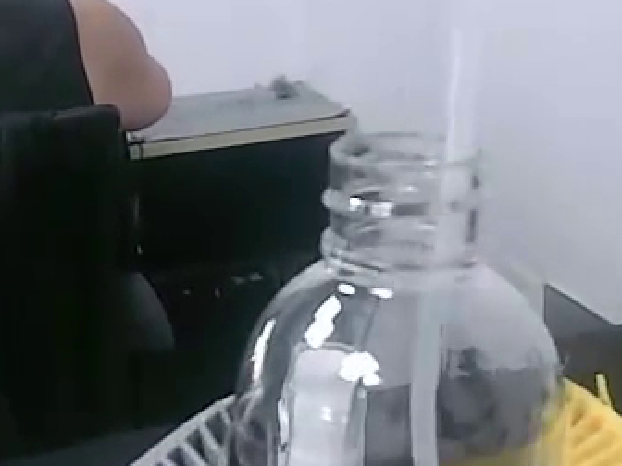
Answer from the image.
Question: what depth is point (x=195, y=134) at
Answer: 5 ft.

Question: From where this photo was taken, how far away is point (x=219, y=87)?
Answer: 6 ft.

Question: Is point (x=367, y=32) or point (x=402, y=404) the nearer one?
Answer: Point (x=402, y=404).

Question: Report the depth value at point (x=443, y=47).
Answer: 6 ft.

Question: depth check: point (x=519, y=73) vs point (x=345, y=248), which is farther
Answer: Point (x=519, y=73).

